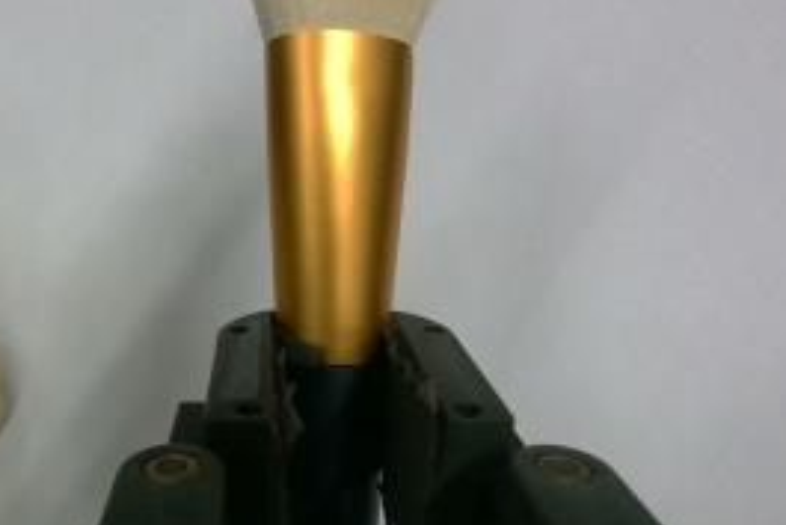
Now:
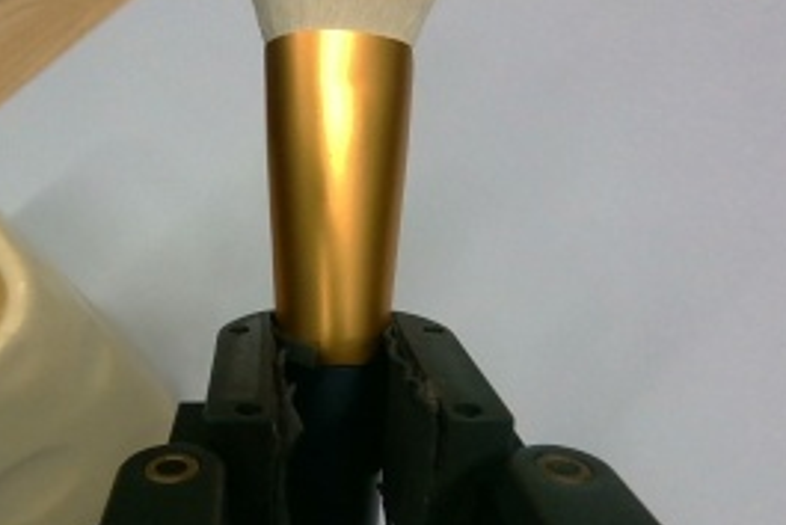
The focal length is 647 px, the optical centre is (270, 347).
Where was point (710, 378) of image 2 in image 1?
[610, 223]
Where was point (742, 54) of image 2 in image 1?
out of view
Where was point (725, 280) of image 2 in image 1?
[618, 101]
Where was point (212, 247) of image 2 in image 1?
[18, 165]
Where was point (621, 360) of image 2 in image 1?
[508, 219]
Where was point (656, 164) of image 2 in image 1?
out of view
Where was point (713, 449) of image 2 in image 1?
[619, 306]
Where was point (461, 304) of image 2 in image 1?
hidden
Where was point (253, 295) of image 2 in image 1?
[76, 216]
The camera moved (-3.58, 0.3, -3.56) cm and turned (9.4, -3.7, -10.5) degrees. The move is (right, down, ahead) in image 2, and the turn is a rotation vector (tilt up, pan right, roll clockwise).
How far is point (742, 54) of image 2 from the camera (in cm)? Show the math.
Same point in image 1: out of view, so can't triangulate
Estimated depth ≈ 24.9 cm
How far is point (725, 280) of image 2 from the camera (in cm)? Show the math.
Same point in image 1: (618, 101)
Lens distortion: small
Corrected for the turn = (618, 101) rotated by (-9.4, 3.7, 10.5) degrees = (688, 279)
Shift in x = 688 - 725 = -37 px
Pixels from centre = 688 - 270 = 418 px
Depth = (focal length · move right - pixels from centre · move ahead) / shift = (647 · (-3.58) - 418 · (-3.56)) / (-37) = (-2316.26 - (-1488.08)) / (-37) = -828.18 / (-37) = 22.4 cm
